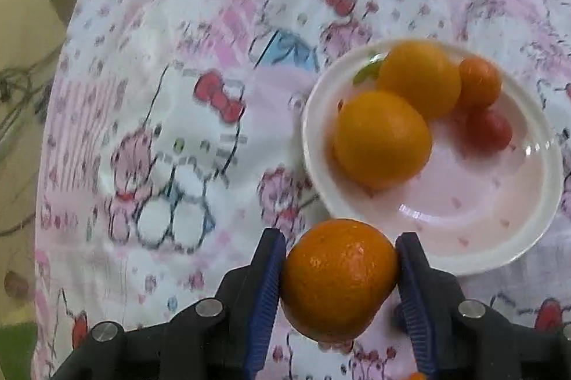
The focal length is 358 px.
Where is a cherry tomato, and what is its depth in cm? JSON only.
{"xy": [487, 129], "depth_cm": 25.3}
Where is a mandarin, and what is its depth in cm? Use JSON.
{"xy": [339, 279], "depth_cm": 9.8}
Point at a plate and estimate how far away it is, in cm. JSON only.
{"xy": [482, 242], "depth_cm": 21.9}
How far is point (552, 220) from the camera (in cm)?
21.4
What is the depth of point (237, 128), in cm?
23.7
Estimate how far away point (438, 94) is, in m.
0.242
